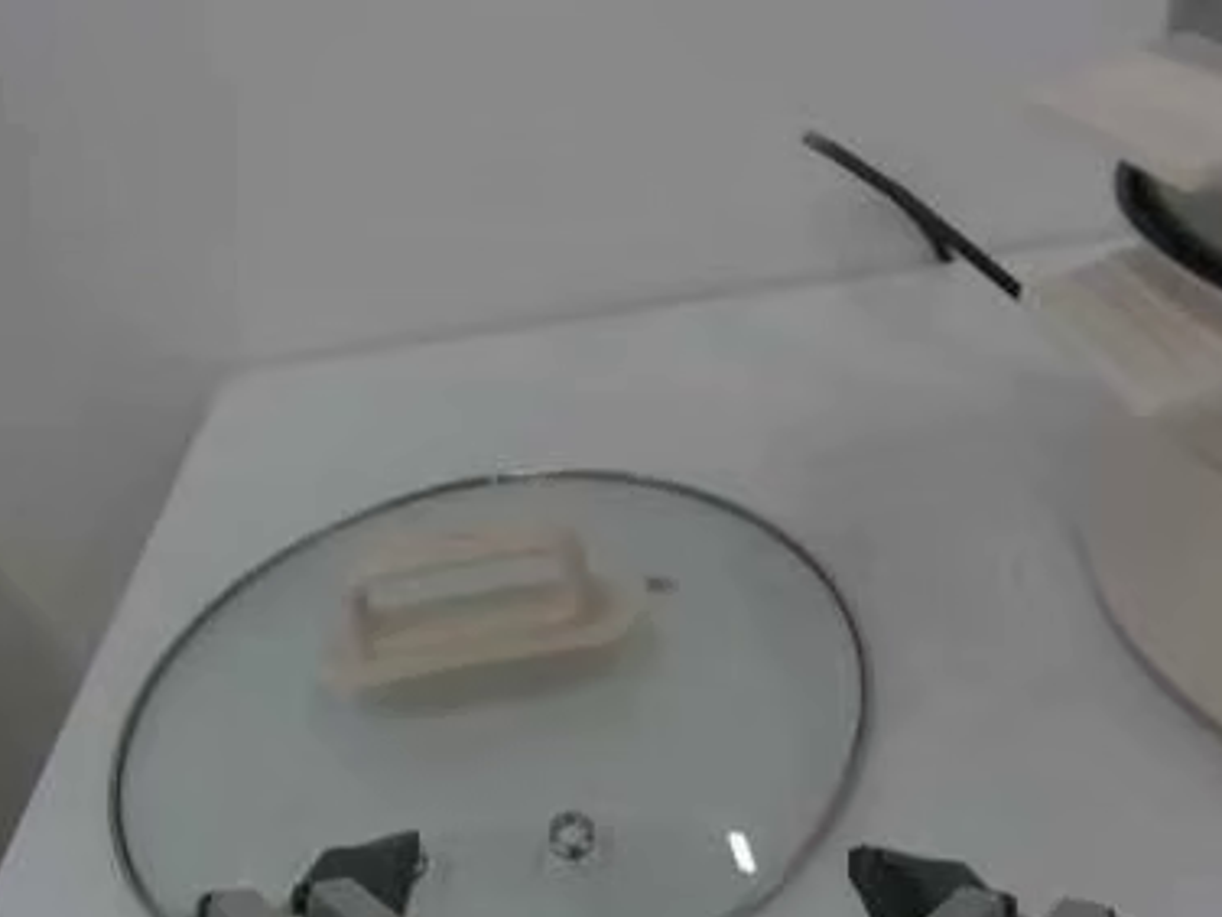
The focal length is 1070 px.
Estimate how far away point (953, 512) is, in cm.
45.5
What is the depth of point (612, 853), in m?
0.333
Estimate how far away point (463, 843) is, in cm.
34.5
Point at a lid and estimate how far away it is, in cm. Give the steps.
Position in the image: (534, 671)
Edges: (131, 712), (866, 712)
Span in pixels = 866 - 131 = 735 px
Actual span ≈ 27.9 cm
Depth = focal length * actual span / span in pixels = 1070 * 27.9 / 735 = 40.6 cm
